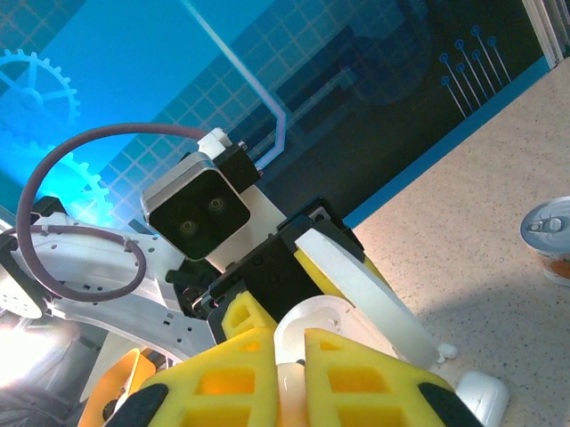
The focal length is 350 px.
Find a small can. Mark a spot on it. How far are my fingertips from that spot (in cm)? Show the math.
Where the fingertips would meet: pixel (291, 346), depth: about 9.3 cm
Small can: pixel (545, 229), depth: about 35.8 cm
Ahead = object depth - fingertip depth = 35.8 - 9.3 = 26.5 cm
Right of the fingertips: about 26.8 cm
Down from the fingertips: about -2.2 cm
Straight-line distance = sqrt(ahead^2 + right^2 + down^2) = sqrt(26.5^2 + 26.8^2 + (-2.2)^2) = 37.8 cm
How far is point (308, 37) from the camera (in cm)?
62.2
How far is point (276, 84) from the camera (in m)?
0.645
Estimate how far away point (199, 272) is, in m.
0.312
